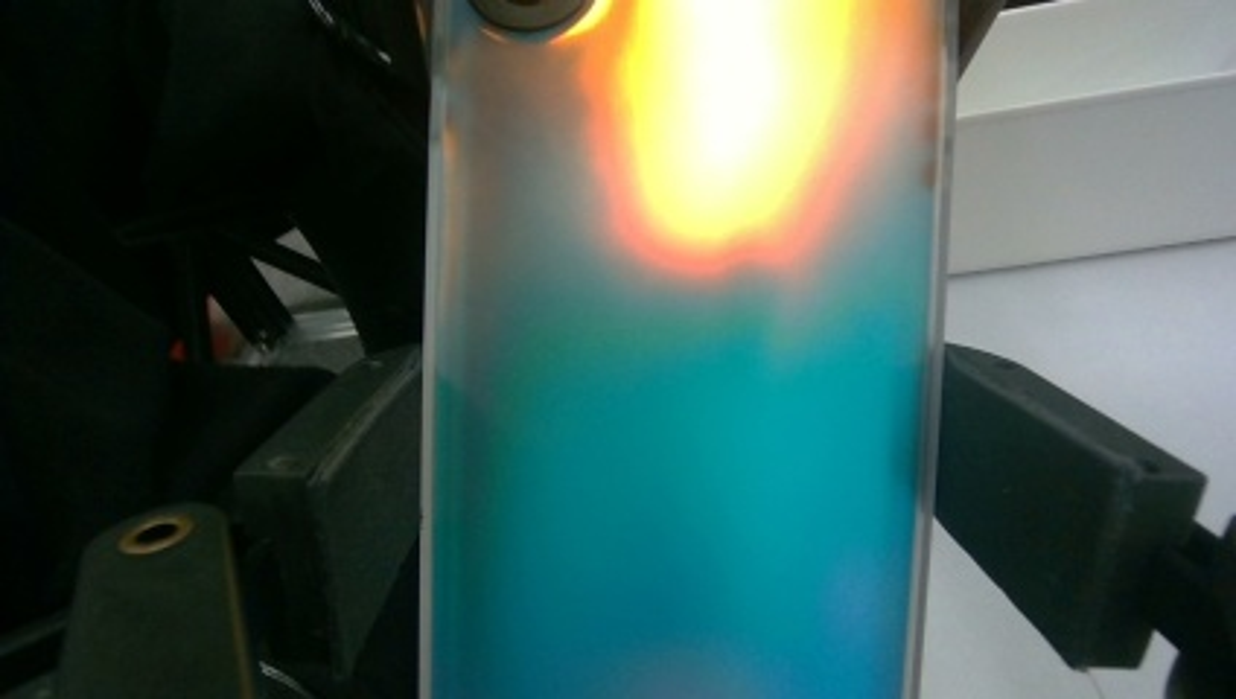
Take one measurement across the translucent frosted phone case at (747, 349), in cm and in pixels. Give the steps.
True span ≈ 6.4 cm
Edges: (427, 346), (934, 352)
Span in the image = √((934 - 427)² + (352 - 346)²) = 507 px
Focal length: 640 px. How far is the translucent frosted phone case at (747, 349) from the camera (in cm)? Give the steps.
Depth = focal length × true span / span in the image = 640 × 6.4 / 507 = 8.1 cm
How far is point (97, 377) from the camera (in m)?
0.274
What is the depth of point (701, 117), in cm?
7.7
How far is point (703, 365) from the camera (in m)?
0.078
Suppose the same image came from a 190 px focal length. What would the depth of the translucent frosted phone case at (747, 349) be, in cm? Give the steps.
Depth = focal length × true span / span in the image = 190 × 6.4 / 507 = 2.4 cm
